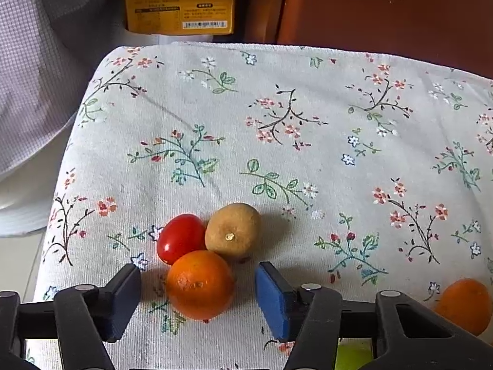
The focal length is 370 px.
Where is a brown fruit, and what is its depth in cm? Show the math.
Position in the image: (233, 231)
Opposite edges: (210, 218), (257, 241)
Size in the image = √((257 − 210)² + (241 − 218)²) = 52 px
Actual size ≈ 2.5 cm
Distance from the camera = focal length × actual size ÷ size in the image = 370 × 2.5 ÷ 52 = 17.8 cm
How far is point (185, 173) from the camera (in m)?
0.205
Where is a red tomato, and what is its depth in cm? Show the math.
Position in the image: (180, 238)
Opposite edges: (156, 249), (204, 226)
Size in the image = √((204 − 156)² + (249 − 226)²) = 53 px
Actual size ≈ 2.5 cm
Distance from the camera = focal length × actual size ÷ size in the image = 370 × 2.5 ÷ 53 = 17.5 cm
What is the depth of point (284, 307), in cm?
10.7
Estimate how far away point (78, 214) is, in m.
0.184
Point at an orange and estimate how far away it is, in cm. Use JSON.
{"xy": [200, 284], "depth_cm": 14.6}
